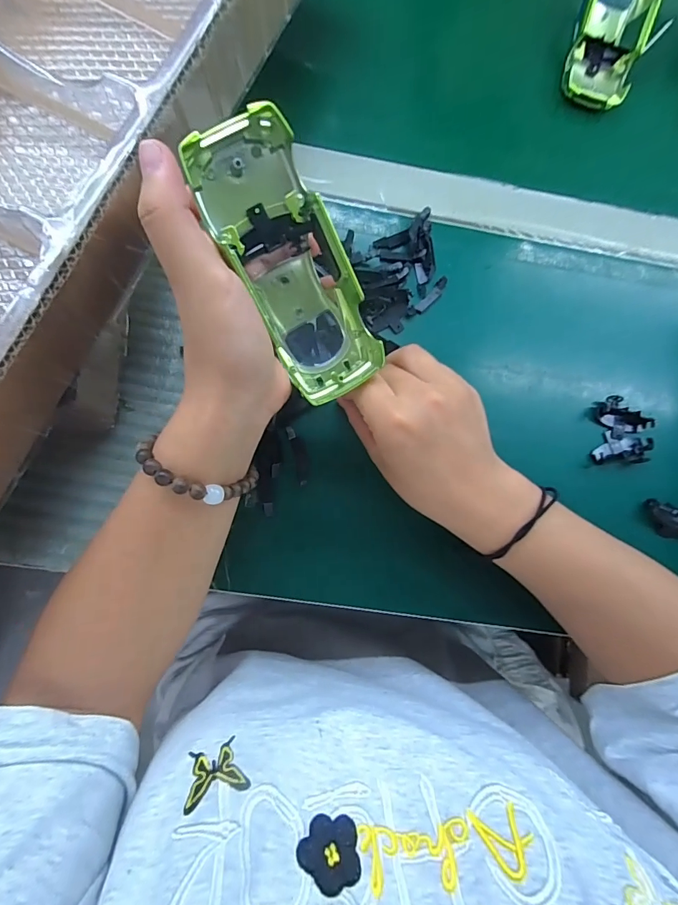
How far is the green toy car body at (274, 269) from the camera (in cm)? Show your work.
Edges: (219, 123), (342, 397)
Physical span ≈ 15.6 cm
Span in the image = sqrt((342 - 219)^2 + (397 - 123)^2) = 300 px
Focal length ≈ 410 px
Depth = focal length * physical span / span in the image = 410 * 15.6 / 300 = 21.3 cm
